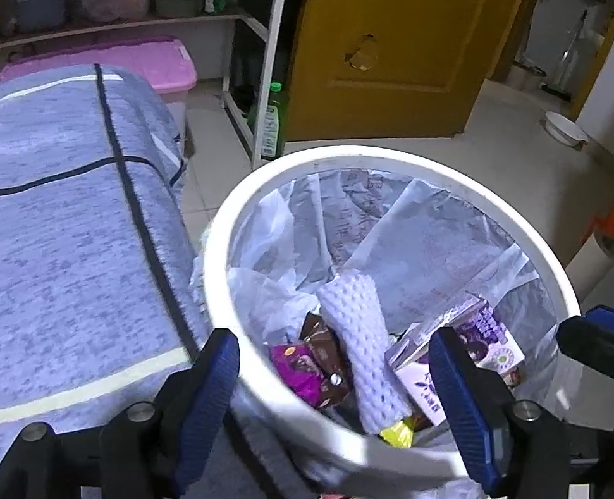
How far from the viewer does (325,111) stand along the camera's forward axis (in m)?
1.200

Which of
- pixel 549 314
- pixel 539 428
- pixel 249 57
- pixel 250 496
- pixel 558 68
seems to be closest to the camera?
pixel 539 428

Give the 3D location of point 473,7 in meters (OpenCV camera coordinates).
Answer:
(0.571, -0.847, 1.076)

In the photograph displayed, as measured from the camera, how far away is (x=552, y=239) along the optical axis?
1176mm

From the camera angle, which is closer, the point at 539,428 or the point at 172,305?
the point at 539,428

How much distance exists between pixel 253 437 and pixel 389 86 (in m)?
1.284

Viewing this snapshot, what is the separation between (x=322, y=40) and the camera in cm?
101.2

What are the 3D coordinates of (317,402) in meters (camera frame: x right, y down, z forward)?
(0.005, 0.099, 0.238)

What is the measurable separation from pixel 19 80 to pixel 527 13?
2.982 meters

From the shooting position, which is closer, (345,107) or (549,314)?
(549,314)

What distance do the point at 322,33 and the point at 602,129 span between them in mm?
1947

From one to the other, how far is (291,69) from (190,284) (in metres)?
1.023

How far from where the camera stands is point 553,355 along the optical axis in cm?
20.6

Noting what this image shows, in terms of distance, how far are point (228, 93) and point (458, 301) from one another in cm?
121.9

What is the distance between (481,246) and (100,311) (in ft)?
0.914

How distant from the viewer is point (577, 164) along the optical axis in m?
1.696

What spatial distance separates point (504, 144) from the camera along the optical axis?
162.5cm

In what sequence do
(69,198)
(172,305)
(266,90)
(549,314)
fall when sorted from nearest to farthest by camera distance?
(172,305) → (69,198) → (549,314) → (266,90)

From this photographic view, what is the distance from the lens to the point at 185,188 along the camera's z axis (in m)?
1.024

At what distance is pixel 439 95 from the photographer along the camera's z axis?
52.53 inches

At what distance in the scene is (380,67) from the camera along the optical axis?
115.4cm

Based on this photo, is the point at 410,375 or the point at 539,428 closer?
the point at 539,428

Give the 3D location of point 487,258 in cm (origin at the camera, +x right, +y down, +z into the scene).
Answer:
(14.7, 0.9, 29.4)
